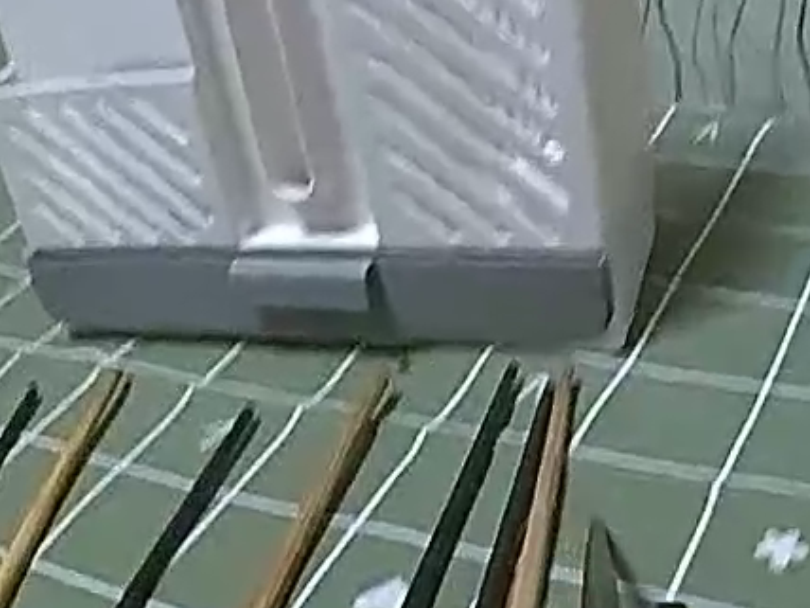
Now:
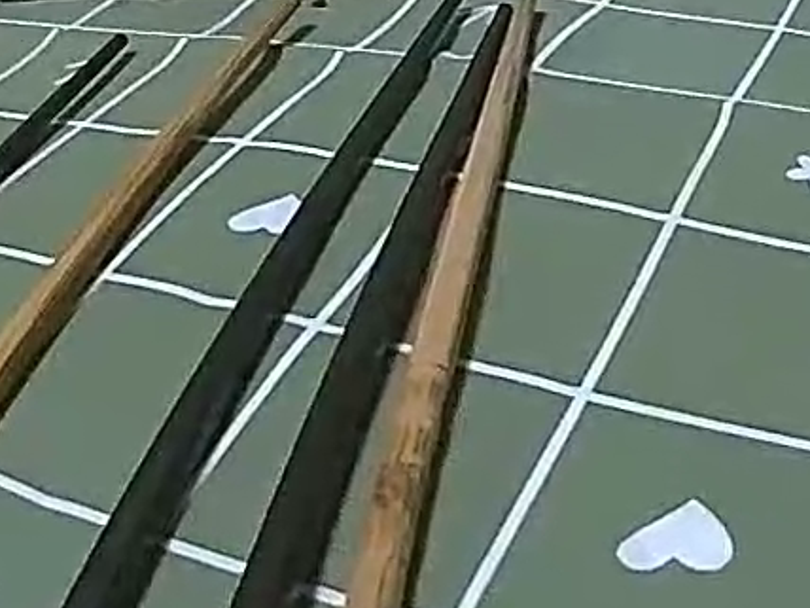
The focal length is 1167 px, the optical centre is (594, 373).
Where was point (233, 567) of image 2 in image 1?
out of view
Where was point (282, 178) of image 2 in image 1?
[391, 562]
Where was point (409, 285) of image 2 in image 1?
out of view
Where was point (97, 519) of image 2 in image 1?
out of view
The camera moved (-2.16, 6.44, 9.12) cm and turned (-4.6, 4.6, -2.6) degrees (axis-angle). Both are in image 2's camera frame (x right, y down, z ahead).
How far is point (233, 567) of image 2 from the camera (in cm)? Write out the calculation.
Same point in image 1: out of view, so can't triangulate
Depth by eye ≈ 15.6 cm
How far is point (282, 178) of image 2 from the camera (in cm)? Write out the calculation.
Same point in image 1: (391, 562)
Lens distortion: too large to triangulate
Depth by eye ≈ 23.2 cm
